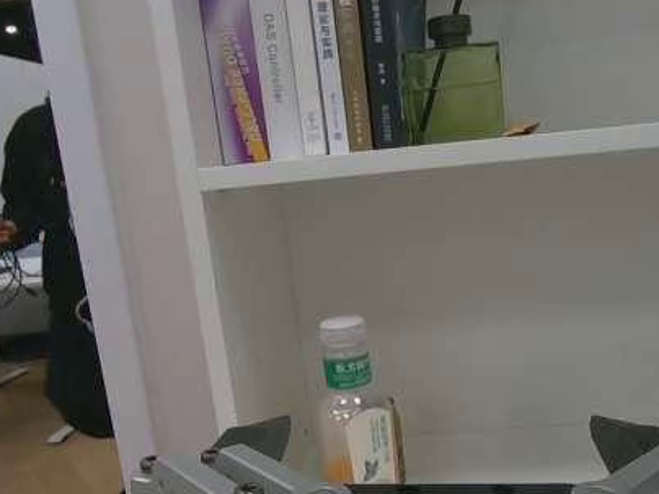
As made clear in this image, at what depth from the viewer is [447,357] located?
2.497 feet

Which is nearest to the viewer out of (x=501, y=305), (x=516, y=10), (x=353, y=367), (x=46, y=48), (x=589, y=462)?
(x=353, y=367)

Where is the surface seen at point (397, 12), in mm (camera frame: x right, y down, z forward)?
(60, -205, 570)

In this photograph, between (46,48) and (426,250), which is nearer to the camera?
(426,250)

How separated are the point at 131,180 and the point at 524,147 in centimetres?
50.7

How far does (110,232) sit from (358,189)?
0.310 m

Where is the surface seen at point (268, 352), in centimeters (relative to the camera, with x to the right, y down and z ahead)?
(-6.1, 10.9, 66.2)

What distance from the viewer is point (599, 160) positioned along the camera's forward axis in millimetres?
695

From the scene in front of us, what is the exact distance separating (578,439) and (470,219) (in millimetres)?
285

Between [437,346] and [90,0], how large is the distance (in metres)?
0.569

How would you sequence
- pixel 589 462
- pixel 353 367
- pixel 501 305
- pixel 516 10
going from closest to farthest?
1. pixel 353 367
2. pixel 589 462
3. pixel 516 10
4. pixel 501 305

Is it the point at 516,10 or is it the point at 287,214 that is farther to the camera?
the point at 287,214

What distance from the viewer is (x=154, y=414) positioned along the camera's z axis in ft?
2.794

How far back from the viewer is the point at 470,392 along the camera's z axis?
76.2 centimetres

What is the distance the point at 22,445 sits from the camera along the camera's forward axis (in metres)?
3.029

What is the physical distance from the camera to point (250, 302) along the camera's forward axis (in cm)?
62.7

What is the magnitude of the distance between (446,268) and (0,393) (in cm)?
380.2

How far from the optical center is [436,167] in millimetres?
498

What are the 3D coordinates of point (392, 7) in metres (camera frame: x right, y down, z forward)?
(0.055, -0.205, 0.557)

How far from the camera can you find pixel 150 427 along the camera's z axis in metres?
0.851

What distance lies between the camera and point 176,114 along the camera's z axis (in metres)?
0.527

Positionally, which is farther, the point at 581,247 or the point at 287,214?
the point at 287,214

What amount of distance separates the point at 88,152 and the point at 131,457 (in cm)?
39.2
